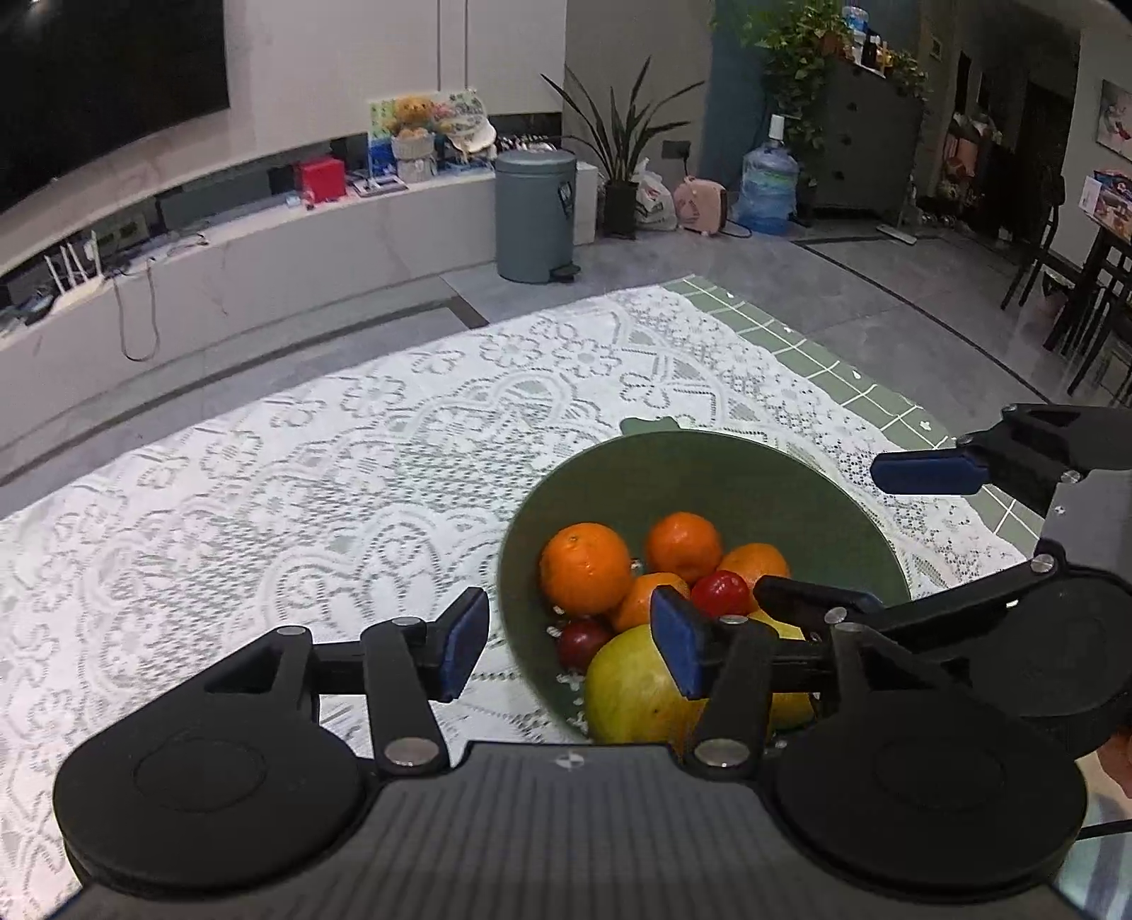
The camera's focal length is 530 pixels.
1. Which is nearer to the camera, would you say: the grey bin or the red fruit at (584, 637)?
red fruit
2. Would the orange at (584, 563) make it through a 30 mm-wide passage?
no
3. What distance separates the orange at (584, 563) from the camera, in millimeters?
250
